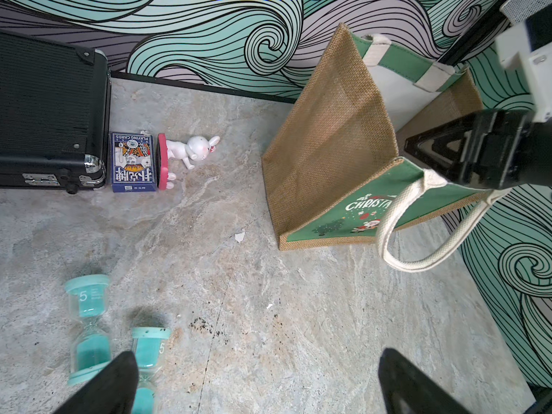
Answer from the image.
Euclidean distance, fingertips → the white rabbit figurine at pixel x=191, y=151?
13.7 inches

